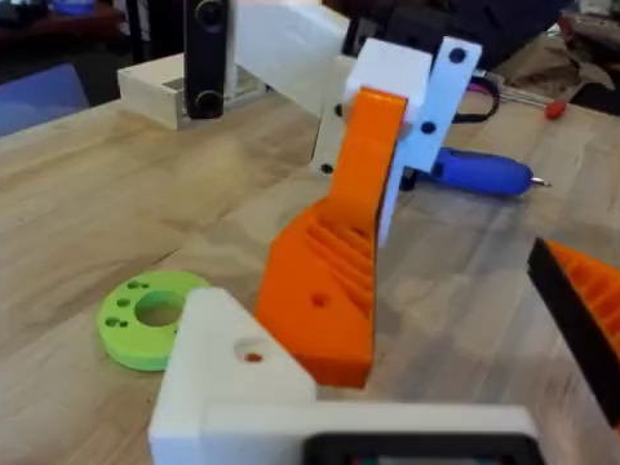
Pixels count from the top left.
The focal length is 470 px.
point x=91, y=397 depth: 0.309 metres.
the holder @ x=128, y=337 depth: 0.326 metres.
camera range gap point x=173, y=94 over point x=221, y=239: 0.147 metres.
